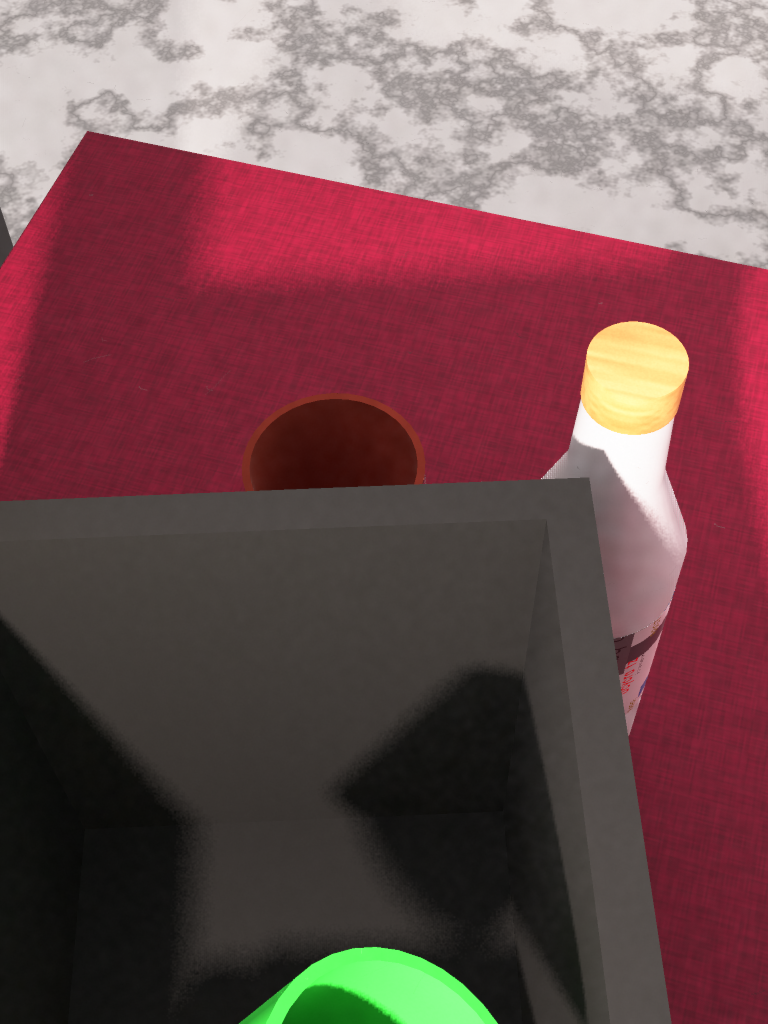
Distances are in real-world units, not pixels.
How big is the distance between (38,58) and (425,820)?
5.603ft

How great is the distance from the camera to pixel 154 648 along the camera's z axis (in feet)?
1.44

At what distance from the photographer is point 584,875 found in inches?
13.39

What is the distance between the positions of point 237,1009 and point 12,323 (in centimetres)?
38.0

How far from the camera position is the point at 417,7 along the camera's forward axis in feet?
6.70

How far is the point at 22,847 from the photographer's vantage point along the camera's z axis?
466 millimetres

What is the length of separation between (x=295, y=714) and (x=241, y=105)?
1587mm

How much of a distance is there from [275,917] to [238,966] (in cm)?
2.3

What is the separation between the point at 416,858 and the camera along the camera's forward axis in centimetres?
55.5

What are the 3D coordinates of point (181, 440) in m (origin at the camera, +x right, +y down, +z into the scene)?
(-0.100, -0.035, 0.680)

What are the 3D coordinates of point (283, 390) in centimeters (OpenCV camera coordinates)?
(-5.1, -6.2, 69.7)

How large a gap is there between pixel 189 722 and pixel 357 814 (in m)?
0.11

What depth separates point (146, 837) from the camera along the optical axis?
56.2 cm

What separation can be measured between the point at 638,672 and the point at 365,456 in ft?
0.47

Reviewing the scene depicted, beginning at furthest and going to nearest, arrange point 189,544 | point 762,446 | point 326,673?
point 762,446 → point 326,673 → point 189,544

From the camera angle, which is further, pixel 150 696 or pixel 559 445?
pixel 559 445

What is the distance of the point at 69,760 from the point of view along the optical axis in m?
0.51

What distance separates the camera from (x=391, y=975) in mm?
308

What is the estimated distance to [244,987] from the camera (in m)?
0.53

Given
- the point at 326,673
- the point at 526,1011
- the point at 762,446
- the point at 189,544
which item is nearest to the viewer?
the point at 189,544

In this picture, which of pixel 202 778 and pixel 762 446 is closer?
pixel 202 778

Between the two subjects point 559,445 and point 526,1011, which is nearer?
point 526,1011

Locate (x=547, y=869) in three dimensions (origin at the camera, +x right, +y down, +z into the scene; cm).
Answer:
(5.0, 10.9, 41.8)
